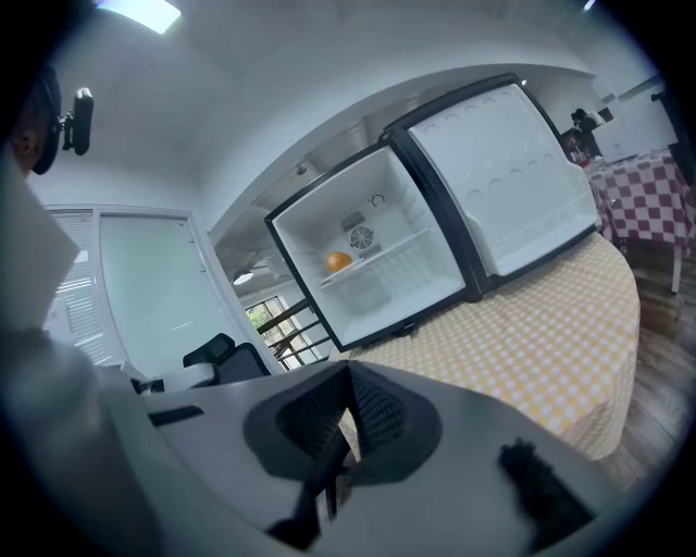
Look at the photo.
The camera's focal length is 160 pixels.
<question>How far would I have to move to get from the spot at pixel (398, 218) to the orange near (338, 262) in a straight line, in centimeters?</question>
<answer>Just about 27.7 cm.</answer>
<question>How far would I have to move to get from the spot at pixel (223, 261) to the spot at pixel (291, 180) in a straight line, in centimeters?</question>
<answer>Just about 255.1 cm.</answer>
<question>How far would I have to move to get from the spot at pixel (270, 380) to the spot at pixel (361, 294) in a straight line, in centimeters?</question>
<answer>Just about 55.5 cm.</answer>
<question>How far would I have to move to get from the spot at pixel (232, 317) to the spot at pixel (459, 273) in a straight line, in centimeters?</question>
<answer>Just about 162.2 cm.</answer>
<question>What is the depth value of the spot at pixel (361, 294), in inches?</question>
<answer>The camera is 24.4 in from the spot at pixel (361, 294).</answer>
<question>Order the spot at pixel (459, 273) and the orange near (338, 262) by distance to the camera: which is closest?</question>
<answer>The spot at pixel (459, 273) is closer.</answer>
